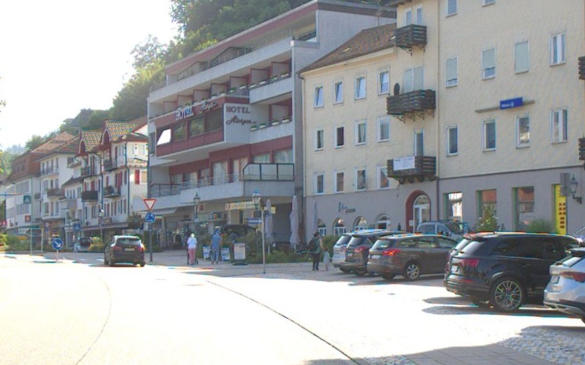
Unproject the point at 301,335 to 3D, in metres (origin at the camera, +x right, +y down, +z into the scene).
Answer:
(0.15, 2.49, 17.38)

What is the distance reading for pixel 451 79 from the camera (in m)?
58.1

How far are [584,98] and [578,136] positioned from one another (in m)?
1.76

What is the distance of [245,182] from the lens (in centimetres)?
7106

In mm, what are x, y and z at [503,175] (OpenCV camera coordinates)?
(11214, -333, 54102)

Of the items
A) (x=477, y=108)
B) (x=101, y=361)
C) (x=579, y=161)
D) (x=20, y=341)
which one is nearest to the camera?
(x=101, y=361)

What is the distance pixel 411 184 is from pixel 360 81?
29.2 feet

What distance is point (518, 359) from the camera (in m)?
13.4

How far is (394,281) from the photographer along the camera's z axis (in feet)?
110

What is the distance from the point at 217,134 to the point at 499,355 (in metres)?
67.0

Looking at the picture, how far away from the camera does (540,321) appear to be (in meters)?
19.3

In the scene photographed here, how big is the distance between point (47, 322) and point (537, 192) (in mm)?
36435

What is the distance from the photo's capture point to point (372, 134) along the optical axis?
6443 cm

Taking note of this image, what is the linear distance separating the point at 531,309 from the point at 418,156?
3517 cm

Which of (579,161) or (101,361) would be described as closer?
(101,361)

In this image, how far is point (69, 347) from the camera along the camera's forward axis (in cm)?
1508

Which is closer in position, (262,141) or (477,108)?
(477,108)

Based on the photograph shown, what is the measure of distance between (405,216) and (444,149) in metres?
5.05

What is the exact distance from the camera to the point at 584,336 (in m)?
16.1

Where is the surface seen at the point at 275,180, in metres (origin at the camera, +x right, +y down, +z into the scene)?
(-1.21, -0.09, 72.07)

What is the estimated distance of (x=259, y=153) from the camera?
7799 centimetres

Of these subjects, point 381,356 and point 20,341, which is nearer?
point 381,356

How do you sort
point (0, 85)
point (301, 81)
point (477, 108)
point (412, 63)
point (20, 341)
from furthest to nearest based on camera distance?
point (301, 81)
point (412, 63)
point (477, 108)
point (0, 85)
point (20, 341)
